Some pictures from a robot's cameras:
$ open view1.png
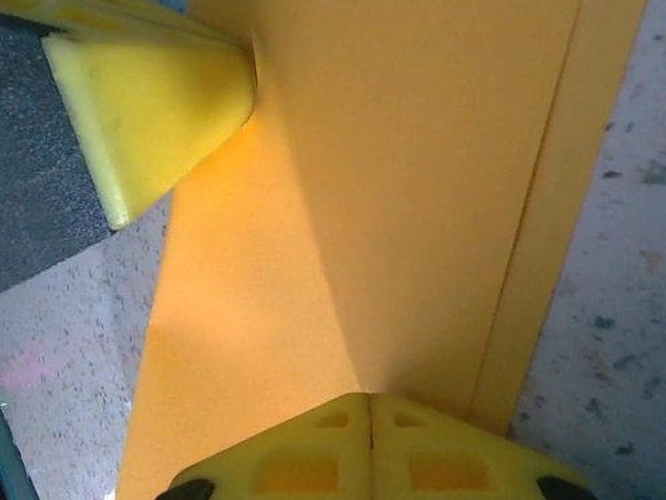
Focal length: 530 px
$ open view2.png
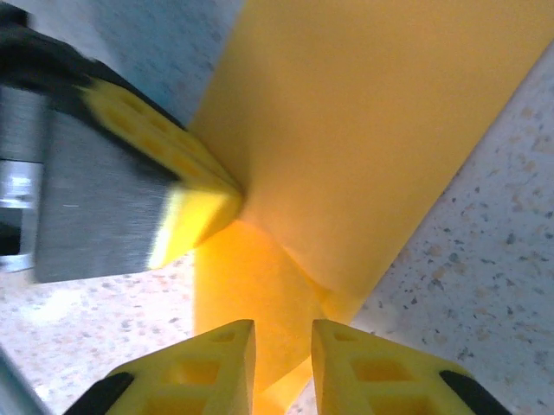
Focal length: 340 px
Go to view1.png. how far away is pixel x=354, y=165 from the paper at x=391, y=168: Approx. 0.9 cm.
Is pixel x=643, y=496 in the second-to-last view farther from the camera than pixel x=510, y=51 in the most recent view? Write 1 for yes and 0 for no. 0
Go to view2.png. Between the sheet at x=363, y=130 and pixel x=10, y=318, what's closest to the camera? The sheet at x=363, y=130.
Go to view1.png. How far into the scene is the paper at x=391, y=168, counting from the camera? Approx. 8.8 cm.
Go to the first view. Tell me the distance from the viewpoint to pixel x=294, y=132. Approx. 10.4 cm.
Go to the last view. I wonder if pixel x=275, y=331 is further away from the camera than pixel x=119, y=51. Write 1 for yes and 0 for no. 0
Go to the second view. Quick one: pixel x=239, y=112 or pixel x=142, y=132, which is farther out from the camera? Pixel x=239, y=112.
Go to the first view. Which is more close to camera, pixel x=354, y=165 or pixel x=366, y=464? Pixel x=366, y=464.
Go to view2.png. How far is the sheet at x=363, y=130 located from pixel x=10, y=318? Approx. 25.5 cm.
